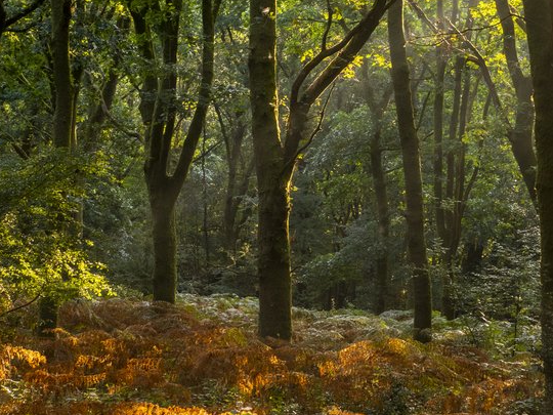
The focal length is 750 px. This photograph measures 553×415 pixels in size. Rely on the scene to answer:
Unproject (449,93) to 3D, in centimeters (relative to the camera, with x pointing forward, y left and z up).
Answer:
(2613, -607, 399)

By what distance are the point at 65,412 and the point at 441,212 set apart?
16.9 metres

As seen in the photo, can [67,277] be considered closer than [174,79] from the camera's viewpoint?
Yes

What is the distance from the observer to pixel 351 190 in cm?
2861

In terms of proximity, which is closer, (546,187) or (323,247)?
(546,187)

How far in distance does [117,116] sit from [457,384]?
1699 centimetres

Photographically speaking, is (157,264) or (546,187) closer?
(546,187)

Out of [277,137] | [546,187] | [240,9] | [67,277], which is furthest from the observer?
[240,9]

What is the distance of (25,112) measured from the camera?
790 inches

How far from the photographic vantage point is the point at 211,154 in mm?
34798

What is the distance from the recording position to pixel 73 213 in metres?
12.3

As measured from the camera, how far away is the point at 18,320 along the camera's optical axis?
1143 centimetres

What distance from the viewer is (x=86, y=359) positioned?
30.4ft

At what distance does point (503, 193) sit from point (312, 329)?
12104 mm

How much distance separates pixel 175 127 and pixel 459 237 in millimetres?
9744

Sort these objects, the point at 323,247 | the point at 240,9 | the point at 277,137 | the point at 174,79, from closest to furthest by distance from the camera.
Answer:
the point at 277,137
the point at 174,79
the point at 240,9
the point at 323,247

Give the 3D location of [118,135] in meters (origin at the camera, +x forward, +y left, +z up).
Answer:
(22.81, 4.76, 2.16)

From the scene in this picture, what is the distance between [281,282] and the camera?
35.5 feet

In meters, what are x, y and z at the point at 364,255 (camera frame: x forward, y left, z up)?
(23.65, -2.77, -1.52)

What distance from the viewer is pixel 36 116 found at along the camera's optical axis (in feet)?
60.8

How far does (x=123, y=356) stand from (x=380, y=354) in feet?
11.2

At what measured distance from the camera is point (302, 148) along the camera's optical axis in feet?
33.1

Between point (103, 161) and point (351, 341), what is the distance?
20.0 feet
